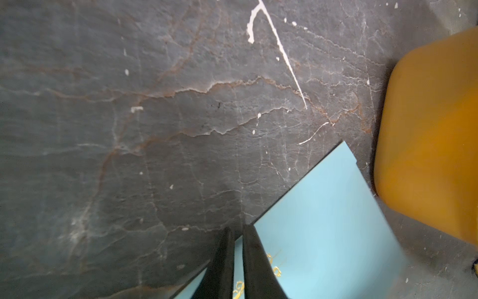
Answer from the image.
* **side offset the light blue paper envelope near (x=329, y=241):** right 7.4 centimetres
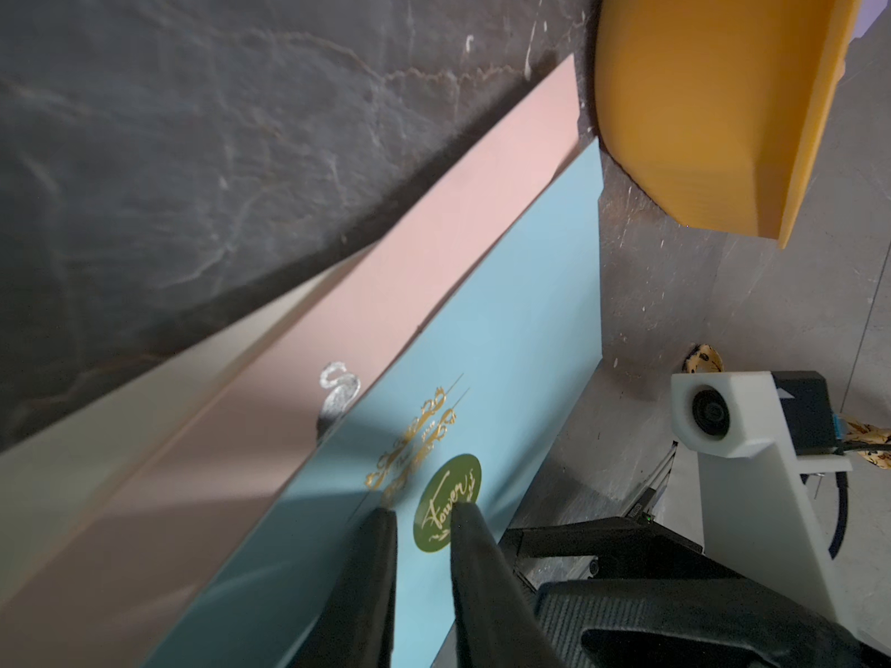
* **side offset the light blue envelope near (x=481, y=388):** right 1.8 centimetres
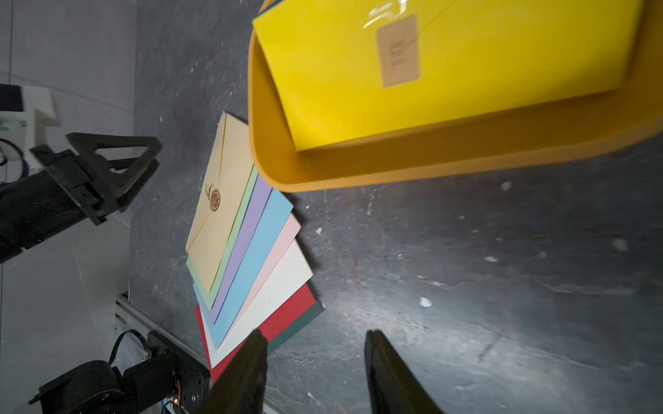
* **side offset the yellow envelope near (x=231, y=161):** left 12.5 centimetres
